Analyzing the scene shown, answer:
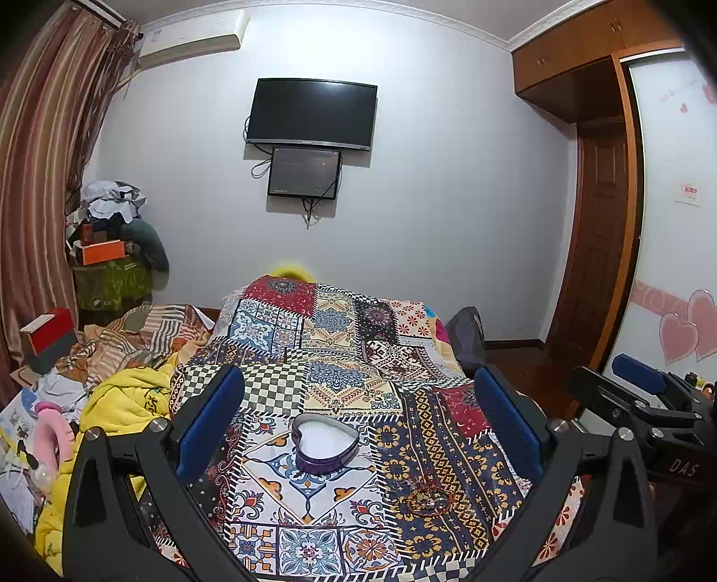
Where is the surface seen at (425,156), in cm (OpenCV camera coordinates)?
(40.7, -82.4, 154.7)

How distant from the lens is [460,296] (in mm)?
1857

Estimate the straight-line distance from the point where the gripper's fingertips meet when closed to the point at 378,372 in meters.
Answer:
0.544

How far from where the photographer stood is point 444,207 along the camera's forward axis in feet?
5.431

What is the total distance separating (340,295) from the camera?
101.6cm

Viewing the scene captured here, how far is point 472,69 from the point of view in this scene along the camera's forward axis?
1382 millimetres

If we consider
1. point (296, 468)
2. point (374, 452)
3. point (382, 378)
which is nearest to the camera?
point (296, 468)

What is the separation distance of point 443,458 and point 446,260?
5.061 ft

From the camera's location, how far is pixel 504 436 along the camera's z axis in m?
0.080

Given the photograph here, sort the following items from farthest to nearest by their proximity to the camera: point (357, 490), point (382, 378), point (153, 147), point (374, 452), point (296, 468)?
point (153, 147)
point (382, 378)
point (374, 452)
point (296, 468)
point (357, 490)

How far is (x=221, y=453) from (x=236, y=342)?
0.387 metres

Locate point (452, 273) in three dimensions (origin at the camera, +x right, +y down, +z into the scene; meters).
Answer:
(0.631, -0.106, 1.797)

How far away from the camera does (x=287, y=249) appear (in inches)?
63.89

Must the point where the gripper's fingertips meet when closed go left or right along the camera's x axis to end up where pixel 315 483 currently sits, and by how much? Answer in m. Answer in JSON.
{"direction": "left", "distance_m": 0.057}

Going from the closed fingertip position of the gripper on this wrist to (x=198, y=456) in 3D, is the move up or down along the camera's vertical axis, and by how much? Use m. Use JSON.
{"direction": "down", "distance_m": 0.020}

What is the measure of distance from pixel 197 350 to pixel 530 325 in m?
2.370

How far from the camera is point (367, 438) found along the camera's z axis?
0.397 meters

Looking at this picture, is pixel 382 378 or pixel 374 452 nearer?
pixel 374 452

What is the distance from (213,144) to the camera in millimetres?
1362

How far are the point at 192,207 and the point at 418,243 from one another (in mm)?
1466

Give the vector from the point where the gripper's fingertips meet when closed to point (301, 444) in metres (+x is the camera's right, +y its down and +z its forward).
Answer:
(-0.083, 0.186, 0.210)

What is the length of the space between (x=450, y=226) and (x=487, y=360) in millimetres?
1028

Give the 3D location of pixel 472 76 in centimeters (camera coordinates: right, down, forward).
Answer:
(80.5, -151.3, 139.8)

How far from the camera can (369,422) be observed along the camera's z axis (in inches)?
16.44

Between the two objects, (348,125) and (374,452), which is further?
(348,125)

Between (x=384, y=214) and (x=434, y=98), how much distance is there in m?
0.875

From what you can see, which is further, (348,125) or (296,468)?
(348,125)
